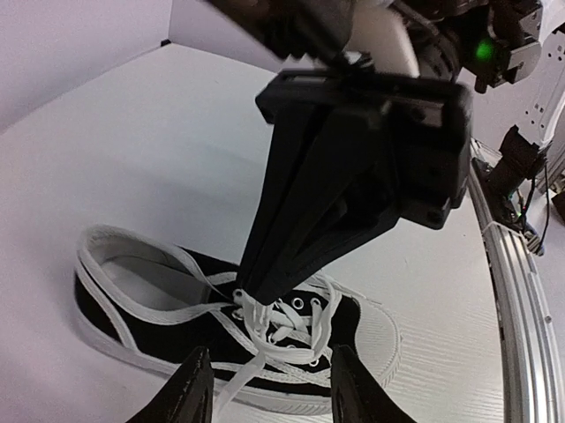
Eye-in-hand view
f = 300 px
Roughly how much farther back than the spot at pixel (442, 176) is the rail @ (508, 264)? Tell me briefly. About 9.2 inches.
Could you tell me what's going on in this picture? A black robotic gripper is pinching the white lace of a black shoe with white trim on a pale tabletop, with more robotic equipment in the background.
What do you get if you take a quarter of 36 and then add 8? A quarter of 36 is 9, and adding 8 gives 17.
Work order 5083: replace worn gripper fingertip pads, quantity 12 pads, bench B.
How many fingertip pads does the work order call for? 12 pads
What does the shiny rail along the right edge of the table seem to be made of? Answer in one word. Metal
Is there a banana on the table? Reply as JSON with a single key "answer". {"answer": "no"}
